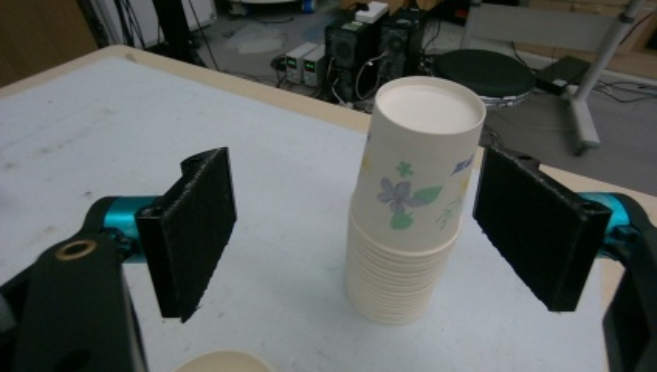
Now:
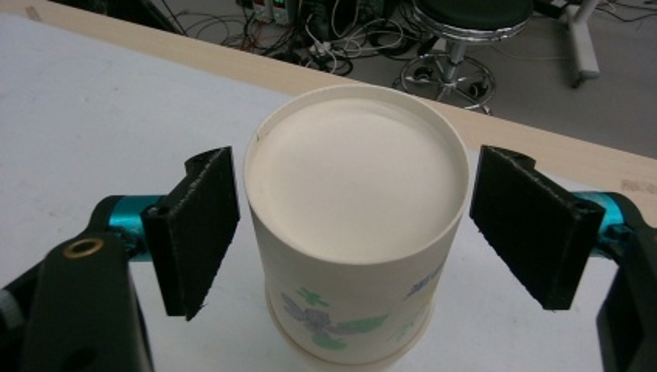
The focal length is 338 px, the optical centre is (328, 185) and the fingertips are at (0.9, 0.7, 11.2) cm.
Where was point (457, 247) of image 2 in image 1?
[469, 237]
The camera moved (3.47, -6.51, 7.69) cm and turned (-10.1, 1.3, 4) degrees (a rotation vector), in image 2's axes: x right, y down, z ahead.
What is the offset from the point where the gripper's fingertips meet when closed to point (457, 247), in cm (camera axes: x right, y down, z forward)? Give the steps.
Match in image 1: (469, 237)
Lens distortion: small
With the camera's turn undone = (469, 237) rotated by (10.1, -1.3, -4) degrees = (460, 167)
Shift in y = 167 − 247 = -80 px
Pixels from centre = 167 − 185 = -18 px
Depth = (focal length × move down − pixels from centre × move ahead) / shift = (338 × (-6.51) − (-18) × 7.69) / (-80) = (-2200.38 − (-138.42)) / (-80) = -2061.96 / (-80) = 25.8 cm
Right of the camera = (x − centre x) × depth / focal length = (457 − 328) × 25.8 / 338 = 9.8 cm
Down from the camera = (y − centre y) × depth / focal length = (247 − 185) × 25.8 / 338 = 4.7 cm
Offset = (right, down, depth) − fingertips = (9.8, 4.7, 25.8) − (0.9, 0.7, 11.2) = (8.9, 4.0, 14.6) cm
Would the fingertips close on that exact spot? no
